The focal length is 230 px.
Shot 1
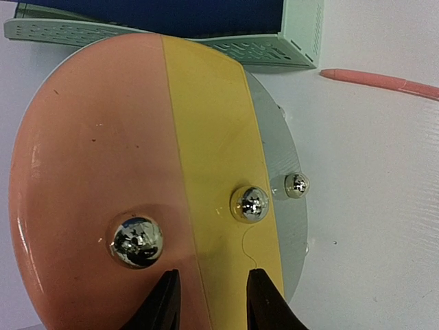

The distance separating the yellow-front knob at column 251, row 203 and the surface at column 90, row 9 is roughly 28.8 cm.
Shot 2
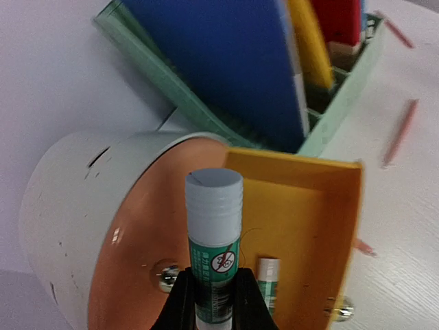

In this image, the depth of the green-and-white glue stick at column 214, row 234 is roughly 7.5 cm.
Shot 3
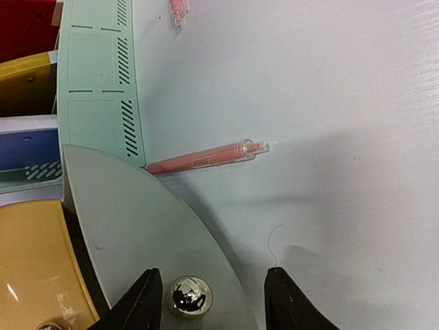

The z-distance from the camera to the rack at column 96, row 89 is 21.2 cm.
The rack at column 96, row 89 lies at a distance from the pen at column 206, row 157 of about 14.4 cm.
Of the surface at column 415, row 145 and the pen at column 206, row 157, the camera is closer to the surface at column 415, row 145.
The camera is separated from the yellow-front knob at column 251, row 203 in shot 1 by 13.0 cm.
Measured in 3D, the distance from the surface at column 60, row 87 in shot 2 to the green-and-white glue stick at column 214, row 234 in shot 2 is 39.9 cm.
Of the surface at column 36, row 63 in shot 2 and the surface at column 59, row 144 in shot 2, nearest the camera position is the surface at column 59, row 144 in shot 2.
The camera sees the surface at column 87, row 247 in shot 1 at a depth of 7.3 cm.
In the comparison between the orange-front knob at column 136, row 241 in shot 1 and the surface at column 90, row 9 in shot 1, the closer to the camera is the orange-front knob at column 136, row 241 in shot 1.
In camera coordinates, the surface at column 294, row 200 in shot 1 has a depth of 20.2 cm.
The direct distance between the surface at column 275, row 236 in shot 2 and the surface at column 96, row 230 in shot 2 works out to 17.0 cm.
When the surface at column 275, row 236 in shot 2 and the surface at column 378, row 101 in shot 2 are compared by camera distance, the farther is the surface at column 378, row 101 in shot 2.
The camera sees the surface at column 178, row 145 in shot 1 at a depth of 11.2 cm.
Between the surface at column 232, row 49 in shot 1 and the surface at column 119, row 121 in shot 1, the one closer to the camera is the surface at column 119, row 121 in shot 1.
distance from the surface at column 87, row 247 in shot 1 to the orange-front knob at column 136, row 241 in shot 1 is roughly 1.9 cm
